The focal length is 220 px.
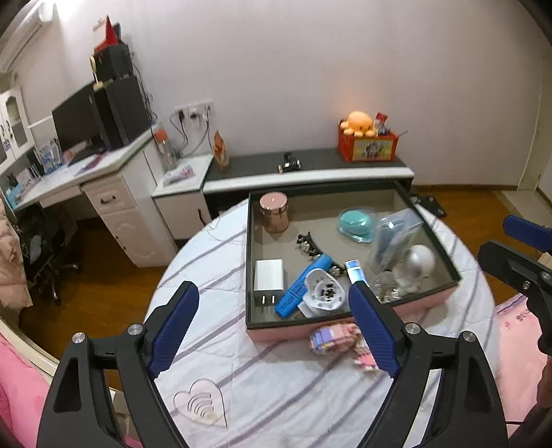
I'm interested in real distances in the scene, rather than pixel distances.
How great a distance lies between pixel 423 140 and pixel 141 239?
200.1 centimetres

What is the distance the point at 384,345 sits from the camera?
0.226 ft

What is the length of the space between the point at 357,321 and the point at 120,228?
127.2 centimetres

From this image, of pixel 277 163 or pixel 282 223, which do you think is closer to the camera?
pixel 282 223

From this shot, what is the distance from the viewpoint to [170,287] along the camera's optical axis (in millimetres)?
310

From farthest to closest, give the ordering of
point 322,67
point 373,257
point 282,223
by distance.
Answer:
point 322,67, point 282,223, point 373,257

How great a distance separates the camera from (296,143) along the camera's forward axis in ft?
4.342

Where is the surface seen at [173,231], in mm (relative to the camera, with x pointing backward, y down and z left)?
(-1254, 45, 625)

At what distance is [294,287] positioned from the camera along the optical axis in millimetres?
279

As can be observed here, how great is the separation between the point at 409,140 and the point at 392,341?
5.482ft

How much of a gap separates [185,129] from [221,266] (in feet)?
3.853

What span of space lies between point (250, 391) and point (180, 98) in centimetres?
138.1

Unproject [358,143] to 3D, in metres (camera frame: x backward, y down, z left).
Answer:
(-1.110, -0.443, -0.456)

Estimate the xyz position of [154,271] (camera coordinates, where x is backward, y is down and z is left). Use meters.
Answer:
(-1.226, 0.299, 0.770)

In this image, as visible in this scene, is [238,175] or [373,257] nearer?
[373,257]

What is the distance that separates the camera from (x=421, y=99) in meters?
1.086

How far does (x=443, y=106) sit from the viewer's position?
109.1 centimetres

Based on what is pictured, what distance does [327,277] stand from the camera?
252mm

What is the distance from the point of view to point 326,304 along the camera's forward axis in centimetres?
23.6

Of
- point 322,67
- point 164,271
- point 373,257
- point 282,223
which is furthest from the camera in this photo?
point 164,271

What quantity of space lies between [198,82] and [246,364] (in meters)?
1.318

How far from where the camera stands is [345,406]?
0.172 meters
